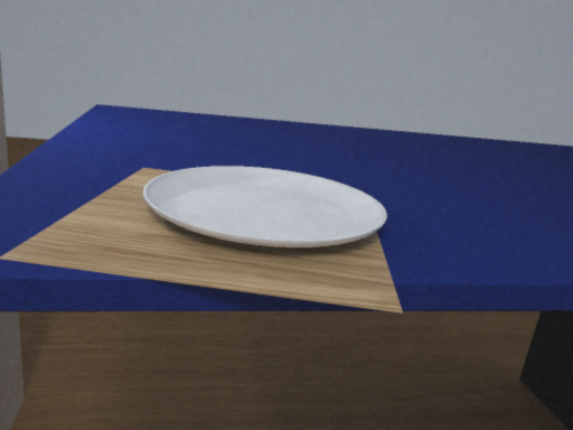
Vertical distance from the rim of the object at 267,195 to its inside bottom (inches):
0.6
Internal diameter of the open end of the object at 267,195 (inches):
10.1
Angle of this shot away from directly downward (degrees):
72
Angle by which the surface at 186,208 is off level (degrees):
0
